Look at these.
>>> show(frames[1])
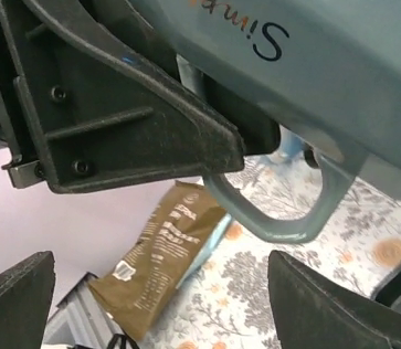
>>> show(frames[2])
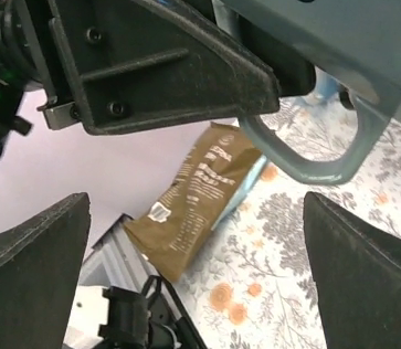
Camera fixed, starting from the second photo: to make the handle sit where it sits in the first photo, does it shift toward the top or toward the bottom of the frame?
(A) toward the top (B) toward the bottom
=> (B) toward the bottom
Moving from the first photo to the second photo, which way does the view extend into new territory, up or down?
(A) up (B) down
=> (B) down
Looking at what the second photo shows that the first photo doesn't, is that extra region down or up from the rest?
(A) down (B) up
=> (A) down
